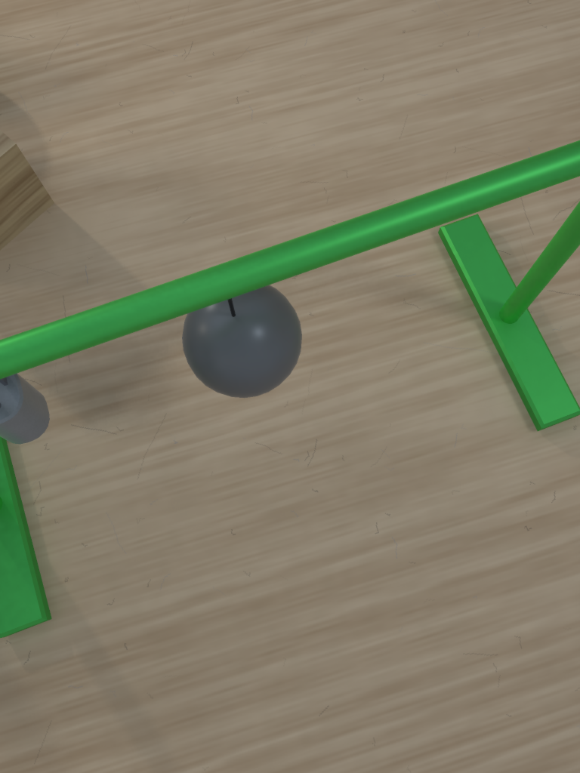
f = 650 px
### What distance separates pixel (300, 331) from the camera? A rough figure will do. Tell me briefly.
Close to 0.30 m.

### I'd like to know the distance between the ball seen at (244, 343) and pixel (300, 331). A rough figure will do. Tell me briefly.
My estimate is 0.03 m.

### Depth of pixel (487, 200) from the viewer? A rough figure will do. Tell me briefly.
0.26 m from the camera.

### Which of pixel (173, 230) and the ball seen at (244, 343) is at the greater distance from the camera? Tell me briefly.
Pixel (173, 230) is deeper.

